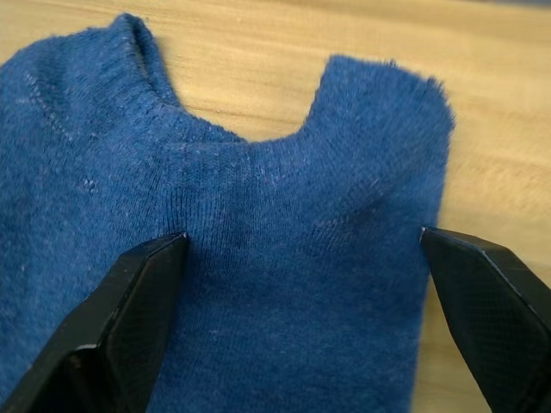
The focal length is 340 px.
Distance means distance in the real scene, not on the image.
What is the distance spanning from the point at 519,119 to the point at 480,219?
4.1cm

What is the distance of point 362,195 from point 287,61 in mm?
64

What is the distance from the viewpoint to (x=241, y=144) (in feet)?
0.350

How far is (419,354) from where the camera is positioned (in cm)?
9.2

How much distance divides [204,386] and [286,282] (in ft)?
0.118

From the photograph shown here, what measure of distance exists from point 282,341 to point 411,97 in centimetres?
8.2

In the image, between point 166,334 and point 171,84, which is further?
point 171,84

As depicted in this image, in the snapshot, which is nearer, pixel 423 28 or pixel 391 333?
pixel 391 333

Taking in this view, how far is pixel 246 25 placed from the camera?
13.2cm

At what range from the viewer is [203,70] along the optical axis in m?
0.126

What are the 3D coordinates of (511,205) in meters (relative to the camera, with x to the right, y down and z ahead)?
(0.078, 0.000, 0.110)

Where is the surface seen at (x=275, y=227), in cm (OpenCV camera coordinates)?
(0.0, 0.7, 9.7)

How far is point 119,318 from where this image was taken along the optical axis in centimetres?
6.2

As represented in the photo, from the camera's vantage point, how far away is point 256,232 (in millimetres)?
97

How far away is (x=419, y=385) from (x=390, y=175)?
5.9cm

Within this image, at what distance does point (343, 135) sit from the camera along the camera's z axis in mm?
99

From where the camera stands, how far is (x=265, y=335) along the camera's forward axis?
9.4 centimetres

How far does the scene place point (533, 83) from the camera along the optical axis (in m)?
0.121

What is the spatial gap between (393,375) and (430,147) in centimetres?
6.7

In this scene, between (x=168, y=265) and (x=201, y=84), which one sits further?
(x=201, y=84)

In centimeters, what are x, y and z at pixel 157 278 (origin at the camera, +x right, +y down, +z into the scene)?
(-2.7, 1.7, 7.7)
